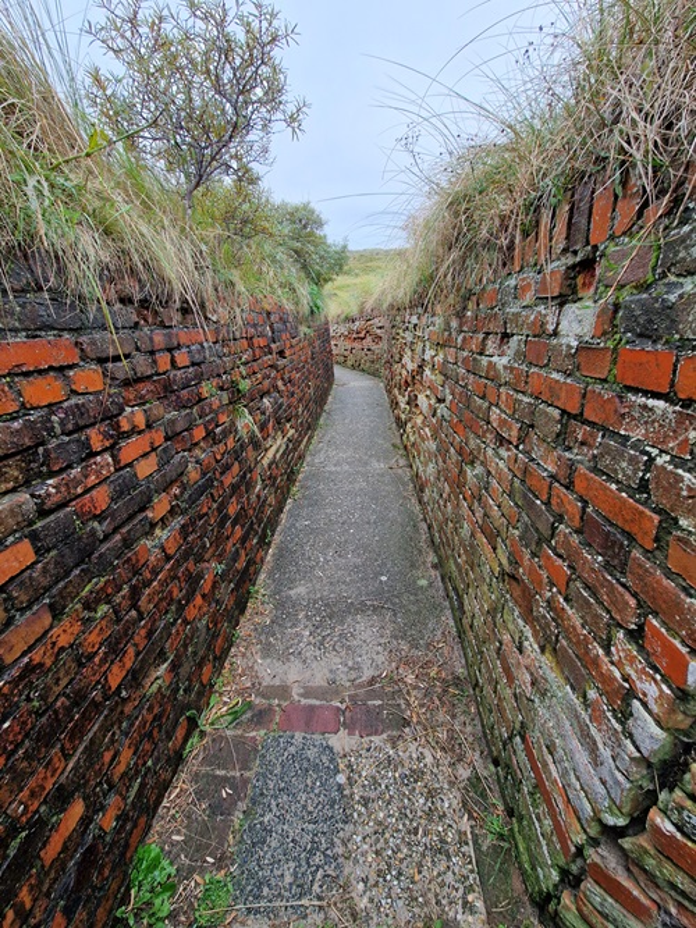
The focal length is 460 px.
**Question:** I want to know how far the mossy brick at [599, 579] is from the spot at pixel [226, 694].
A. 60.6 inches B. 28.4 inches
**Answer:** B. 28.4 inches

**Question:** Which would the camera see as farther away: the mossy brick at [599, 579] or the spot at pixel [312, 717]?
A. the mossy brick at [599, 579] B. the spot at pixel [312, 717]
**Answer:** B. the spot at pixel [312, 717]

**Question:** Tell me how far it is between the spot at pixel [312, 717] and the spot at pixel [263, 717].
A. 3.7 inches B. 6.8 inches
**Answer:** A. 3.7 inches

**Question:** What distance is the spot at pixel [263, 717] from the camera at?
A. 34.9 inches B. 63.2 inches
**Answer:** A. 34.9 inches

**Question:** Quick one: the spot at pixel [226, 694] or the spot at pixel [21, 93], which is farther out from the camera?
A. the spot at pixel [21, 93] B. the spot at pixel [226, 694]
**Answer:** B. the spot at pixel [226, 694]

